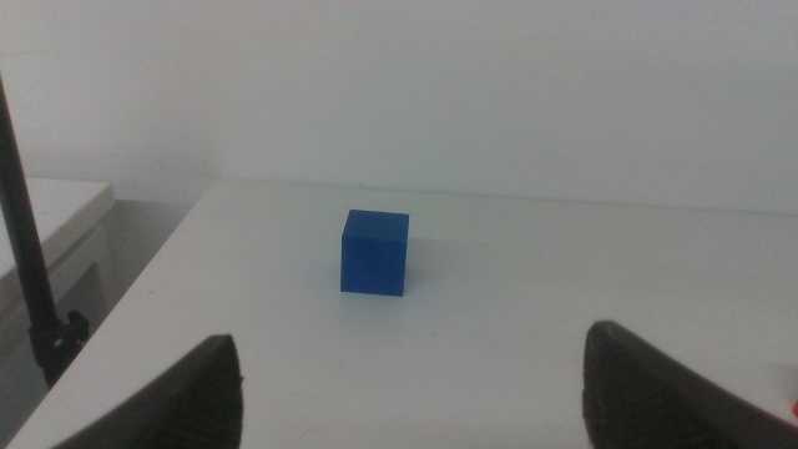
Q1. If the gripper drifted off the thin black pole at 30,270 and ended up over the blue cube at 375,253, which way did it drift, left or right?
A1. right

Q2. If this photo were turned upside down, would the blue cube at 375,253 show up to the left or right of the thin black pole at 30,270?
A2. left

